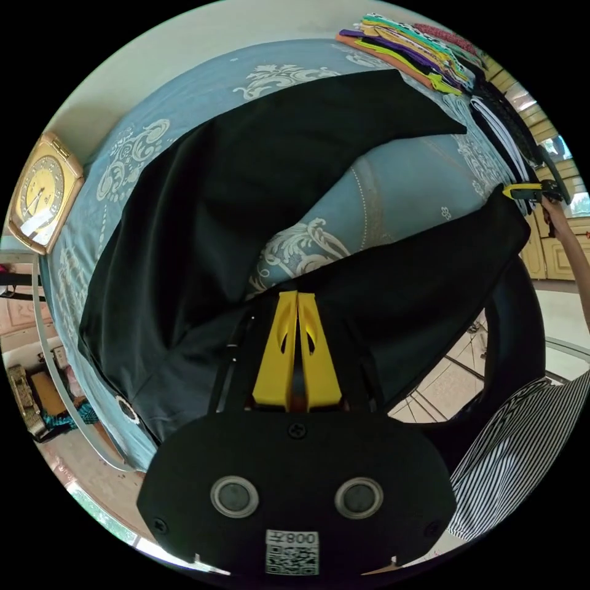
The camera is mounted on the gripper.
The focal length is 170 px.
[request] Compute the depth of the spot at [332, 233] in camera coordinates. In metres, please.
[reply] roughly 0.229 metres
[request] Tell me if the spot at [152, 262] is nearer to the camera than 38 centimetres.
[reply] yes
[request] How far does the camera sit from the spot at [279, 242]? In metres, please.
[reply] roughly 0.231 metres
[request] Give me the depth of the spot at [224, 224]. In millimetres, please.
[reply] roughly 215 millimetres
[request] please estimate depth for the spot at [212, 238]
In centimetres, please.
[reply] roughly 21.5 centimetres
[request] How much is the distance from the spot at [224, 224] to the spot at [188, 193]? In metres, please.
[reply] roughly 0.091 metres
